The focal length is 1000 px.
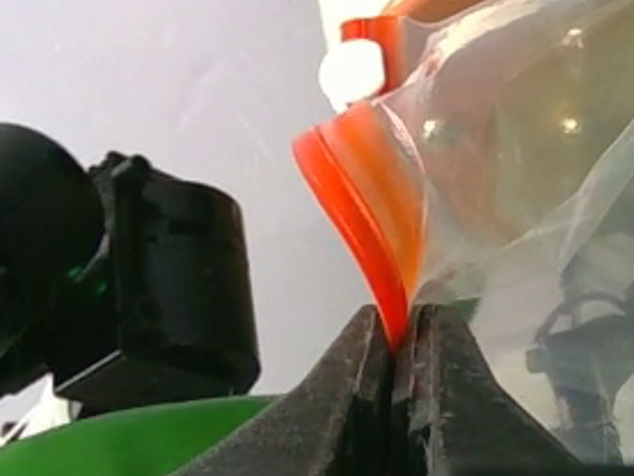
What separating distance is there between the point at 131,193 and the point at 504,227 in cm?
18.4

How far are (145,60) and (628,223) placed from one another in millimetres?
605

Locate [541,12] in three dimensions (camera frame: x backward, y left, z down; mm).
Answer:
(-215, -50, -50)

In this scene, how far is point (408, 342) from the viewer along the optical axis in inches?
5.10

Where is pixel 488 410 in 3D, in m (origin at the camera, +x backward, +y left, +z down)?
(-0.098, -0.017, 0.017)

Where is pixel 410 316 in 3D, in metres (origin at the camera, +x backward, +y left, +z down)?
(-0.137, -0.013, 0.011)

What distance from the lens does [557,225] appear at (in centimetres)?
20.5

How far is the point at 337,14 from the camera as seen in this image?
0.508 metres

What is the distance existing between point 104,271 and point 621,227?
17.9 cm

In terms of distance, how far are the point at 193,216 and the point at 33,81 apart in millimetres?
457

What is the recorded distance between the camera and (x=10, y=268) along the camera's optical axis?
0.287 m

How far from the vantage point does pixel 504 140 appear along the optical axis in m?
0.200

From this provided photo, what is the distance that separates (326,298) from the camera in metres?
0.838

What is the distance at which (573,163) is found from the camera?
0.685ft

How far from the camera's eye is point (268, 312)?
0.836 metres

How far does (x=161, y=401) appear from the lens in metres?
0.330
